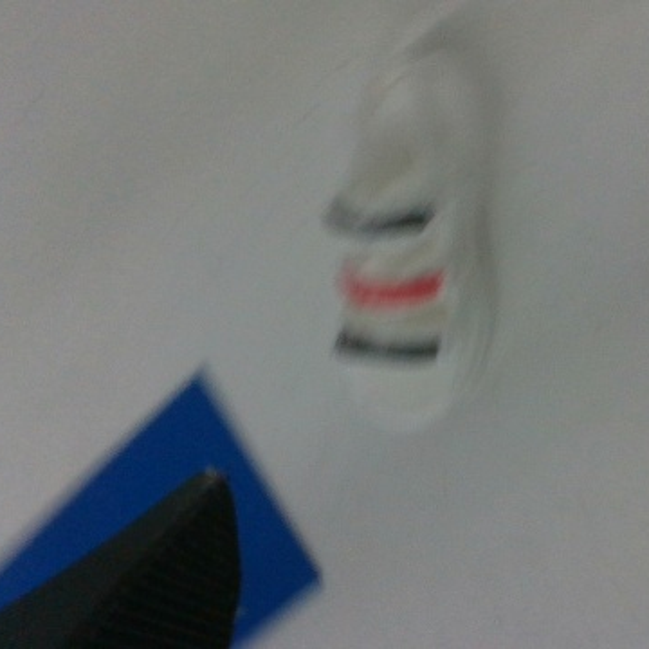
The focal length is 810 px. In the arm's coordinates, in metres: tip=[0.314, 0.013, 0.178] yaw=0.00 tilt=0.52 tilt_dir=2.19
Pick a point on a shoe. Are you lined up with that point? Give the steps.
Shoe: at (408, 262)
Going straight down, the gripper lands at: (615, 453)
Error right in the image ≈ -0.062 m
Error up in the image ≈ 0.065 m
Image right, in the arm's axes = (cos(yaw), sin(yaw)) = (cos(0.00), sin(0.00)) = (1.000, 0.000)
Image up, in the arm's axes = (-sin(yaw), cos(yaw)) = (0.000, 1.000)
Move = error right × image right + error up × image up = -0.062 × (1.000, 0.000) + 0.065 × (0.000, 1.000) = (-0.062, 0.065) m
Goal = tip + move = (0.314, 0.013) + (-0.062, 0.065) = (0.252, 0.078) m
Distance to move = √((-0.062)² + 0.065²) = 0.090 m
Lined up (within 0.02 m)? 0.090 ≥ 0.02, so no
